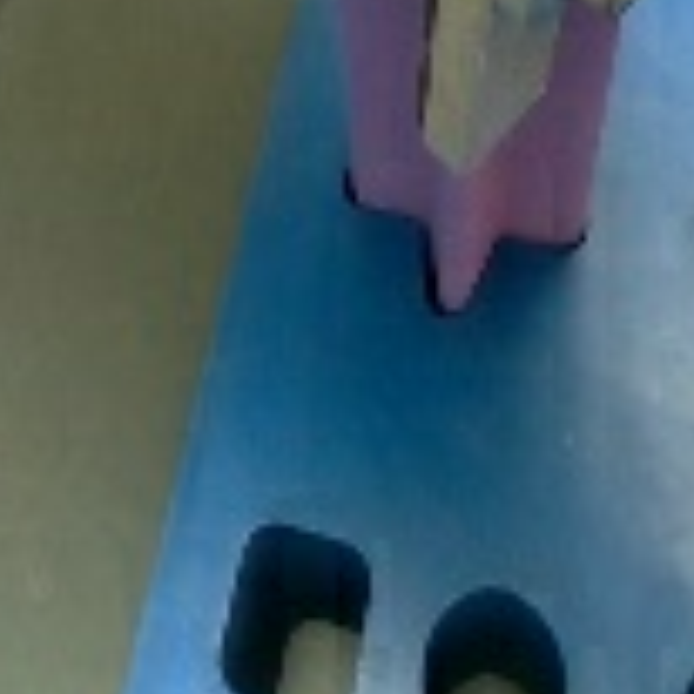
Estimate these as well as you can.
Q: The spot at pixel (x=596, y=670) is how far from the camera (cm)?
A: 16.3 centimetres
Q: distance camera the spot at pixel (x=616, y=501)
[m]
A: 0.171 metres
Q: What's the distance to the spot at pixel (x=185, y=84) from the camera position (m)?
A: 0.276 metres
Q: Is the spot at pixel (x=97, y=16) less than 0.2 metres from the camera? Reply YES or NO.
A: NO
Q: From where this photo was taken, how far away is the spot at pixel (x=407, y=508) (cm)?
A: 18.0 centimetres
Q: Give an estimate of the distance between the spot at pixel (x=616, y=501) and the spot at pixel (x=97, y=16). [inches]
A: 7.2 inches
